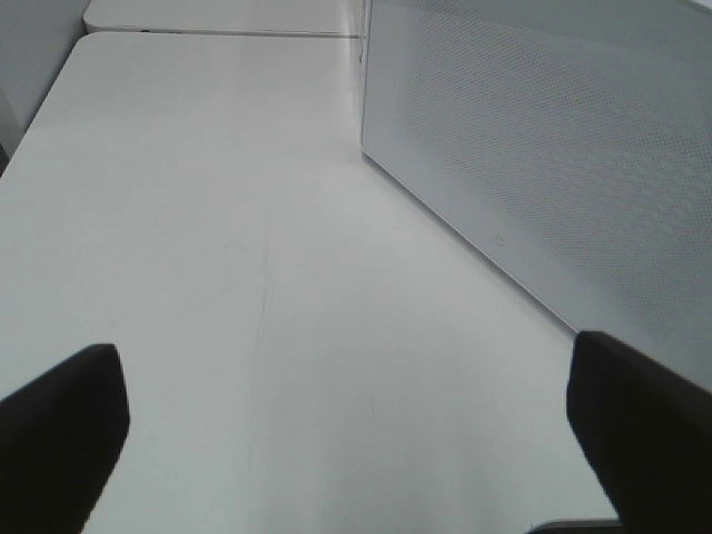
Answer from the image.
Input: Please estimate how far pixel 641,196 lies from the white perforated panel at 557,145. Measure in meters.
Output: 0.060 metres
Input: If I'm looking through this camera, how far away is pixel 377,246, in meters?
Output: 0.474 metres
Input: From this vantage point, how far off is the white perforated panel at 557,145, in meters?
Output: 0.350 metres
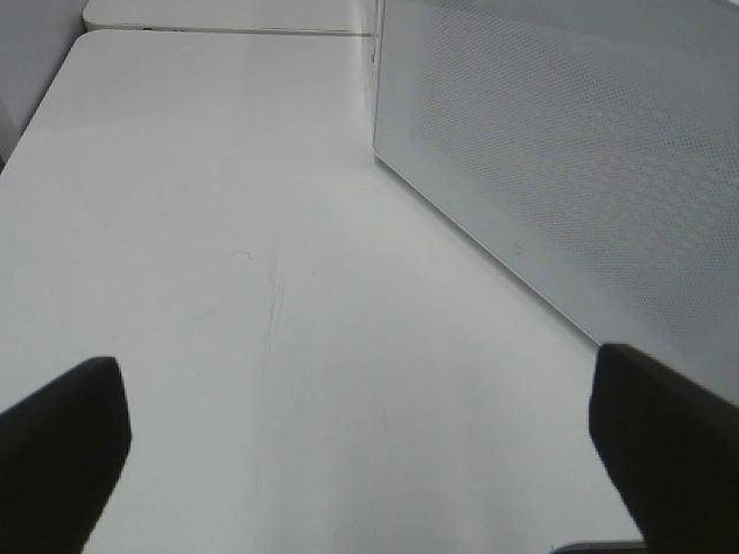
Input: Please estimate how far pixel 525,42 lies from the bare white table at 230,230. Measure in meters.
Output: 0.275 metres
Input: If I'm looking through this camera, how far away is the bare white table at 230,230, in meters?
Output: 0.486 metres
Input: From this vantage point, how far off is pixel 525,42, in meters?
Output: 0.343 metres
